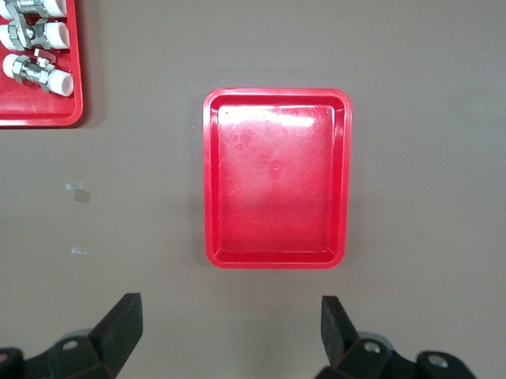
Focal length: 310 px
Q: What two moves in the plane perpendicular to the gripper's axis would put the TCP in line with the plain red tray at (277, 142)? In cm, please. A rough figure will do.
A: In the tool frame, pointing the fingers straight at the plain red tray at (277, 142) calls for a shift of 6 centimetres right and 10 centimetres up.
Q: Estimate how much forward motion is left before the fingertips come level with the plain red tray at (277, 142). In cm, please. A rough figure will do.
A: Along the tool axis, the plain red tray at (277, 142) sits beyond the tool tip by 43 centimetres.
